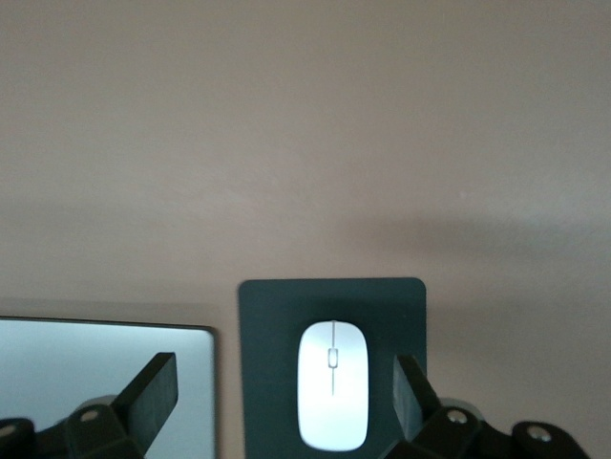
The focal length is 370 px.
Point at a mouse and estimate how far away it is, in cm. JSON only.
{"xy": [331, 359], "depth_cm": 30.7}
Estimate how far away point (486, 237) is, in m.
0.308
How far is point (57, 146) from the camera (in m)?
0.341
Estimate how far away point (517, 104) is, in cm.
30.1
